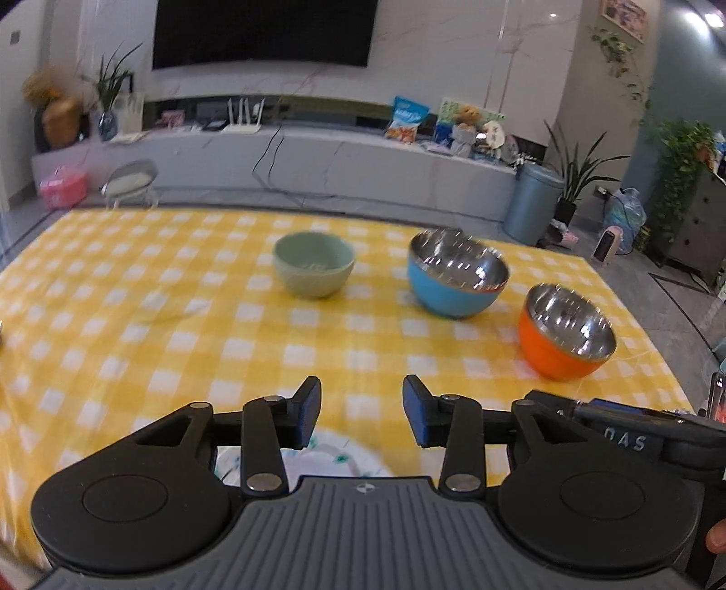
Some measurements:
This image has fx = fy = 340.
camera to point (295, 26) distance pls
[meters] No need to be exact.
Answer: about 1.2 metres
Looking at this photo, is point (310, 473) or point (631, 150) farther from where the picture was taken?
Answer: point (631, 150)
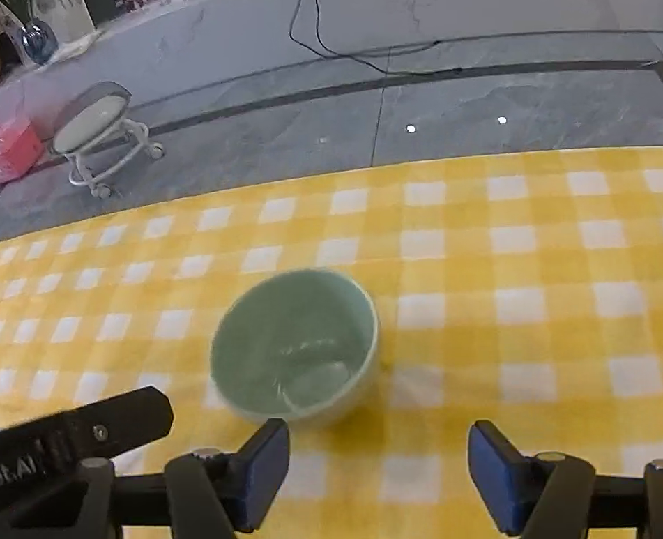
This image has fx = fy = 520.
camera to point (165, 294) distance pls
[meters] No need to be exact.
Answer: about 0.4 metres
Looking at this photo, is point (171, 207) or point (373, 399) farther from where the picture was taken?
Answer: point (171, 207)
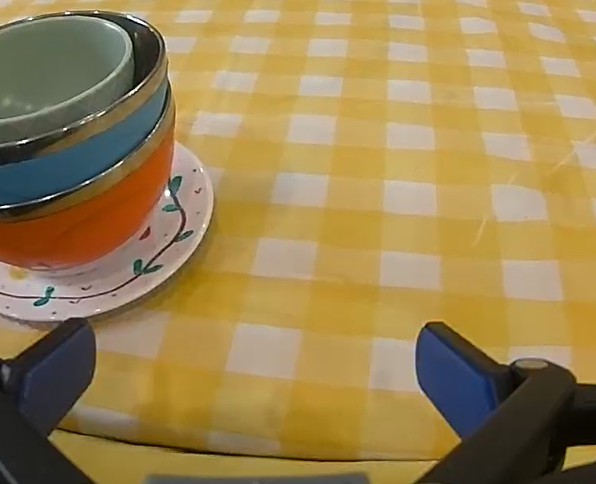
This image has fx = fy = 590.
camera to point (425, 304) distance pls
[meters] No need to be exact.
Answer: about 0.3 metres
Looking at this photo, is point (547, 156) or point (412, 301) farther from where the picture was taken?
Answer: point (547, 156)
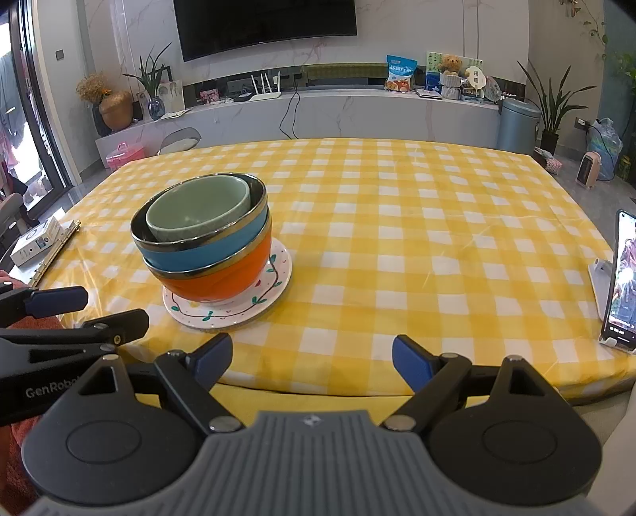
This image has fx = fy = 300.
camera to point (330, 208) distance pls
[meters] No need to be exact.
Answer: about 0.4 metres
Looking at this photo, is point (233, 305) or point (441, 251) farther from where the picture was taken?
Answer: point (441, 251)
